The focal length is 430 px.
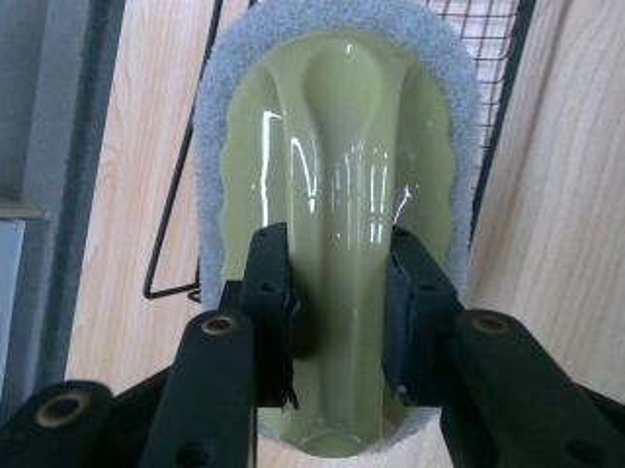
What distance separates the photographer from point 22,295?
4.448 feet

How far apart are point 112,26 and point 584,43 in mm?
1279

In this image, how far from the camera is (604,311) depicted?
0.246 m

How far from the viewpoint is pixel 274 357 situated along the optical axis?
0.257ft

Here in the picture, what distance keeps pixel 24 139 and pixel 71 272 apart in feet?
1.597

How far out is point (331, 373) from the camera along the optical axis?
90mm

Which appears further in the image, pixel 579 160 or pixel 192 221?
pixel 192 221

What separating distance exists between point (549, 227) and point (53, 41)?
151.7 cm

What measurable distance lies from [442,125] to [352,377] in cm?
6.4

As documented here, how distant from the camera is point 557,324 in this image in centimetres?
25.5

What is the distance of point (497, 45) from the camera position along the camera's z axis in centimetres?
26.1

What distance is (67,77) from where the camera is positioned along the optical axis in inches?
49.47

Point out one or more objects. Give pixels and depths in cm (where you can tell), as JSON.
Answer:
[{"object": "wire basket", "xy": [500, 108]}, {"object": "scrubber", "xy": [342, 176], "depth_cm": 8.7}]

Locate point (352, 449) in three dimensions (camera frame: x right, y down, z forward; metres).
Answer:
(0.009, 0.047, 0.092)

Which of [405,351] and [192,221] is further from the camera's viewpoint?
[192,221]

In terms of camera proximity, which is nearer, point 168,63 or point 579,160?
point 579,160

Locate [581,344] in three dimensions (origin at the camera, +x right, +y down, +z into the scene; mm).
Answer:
(153, 63, 251)

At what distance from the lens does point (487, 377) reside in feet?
0.202
